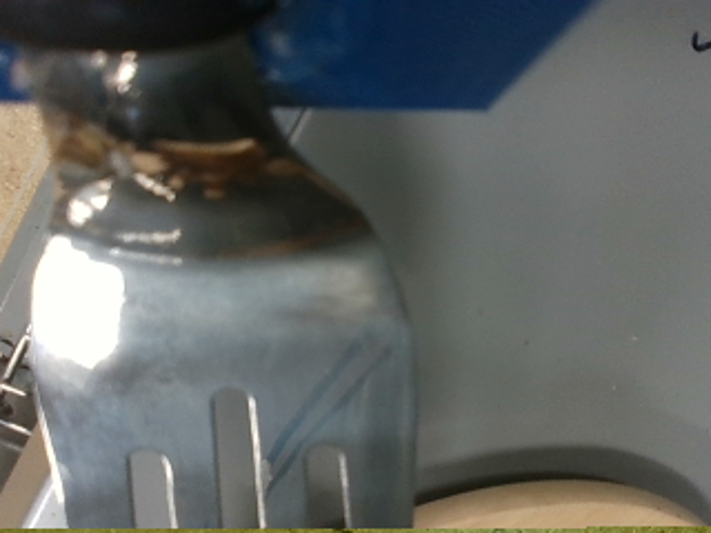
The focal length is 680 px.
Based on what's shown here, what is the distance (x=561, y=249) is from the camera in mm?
139

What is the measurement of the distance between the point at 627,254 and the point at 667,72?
0.120 feet

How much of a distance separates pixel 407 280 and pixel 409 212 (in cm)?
1.4

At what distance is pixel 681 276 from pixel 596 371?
2.7 centimetres

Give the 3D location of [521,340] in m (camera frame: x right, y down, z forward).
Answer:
(0.033, 0.016, 0.143)

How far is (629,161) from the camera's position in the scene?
136 mm

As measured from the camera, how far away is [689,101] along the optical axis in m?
0.134

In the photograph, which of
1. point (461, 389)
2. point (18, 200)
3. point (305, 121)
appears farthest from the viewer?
point (18, 200)

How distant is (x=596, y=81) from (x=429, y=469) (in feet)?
0.286

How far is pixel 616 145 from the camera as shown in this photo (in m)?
0.134

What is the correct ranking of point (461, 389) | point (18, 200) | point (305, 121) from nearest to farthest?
point (305, 121)
point (461, 389)
point (18, 200)

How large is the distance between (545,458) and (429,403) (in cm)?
3.1

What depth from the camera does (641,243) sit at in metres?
0.141

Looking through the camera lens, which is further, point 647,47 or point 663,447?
point 663,447

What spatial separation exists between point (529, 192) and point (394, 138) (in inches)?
1.16

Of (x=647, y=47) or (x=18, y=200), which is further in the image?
(x=18, y=200)

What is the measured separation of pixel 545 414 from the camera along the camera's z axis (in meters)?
0.150

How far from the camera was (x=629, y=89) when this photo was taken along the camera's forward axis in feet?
0.432

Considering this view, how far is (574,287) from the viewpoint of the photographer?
0.142 meters

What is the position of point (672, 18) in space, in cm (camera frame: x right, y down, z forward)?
(5.8, -4.6, 12.9)

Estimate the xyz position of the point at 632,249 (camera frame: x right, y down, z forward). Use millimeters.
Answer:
(55, -3, 142)

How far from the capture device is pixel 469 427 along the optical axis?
0.147 meters

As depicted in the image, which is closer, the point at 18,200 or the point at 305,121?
the point at 305,121
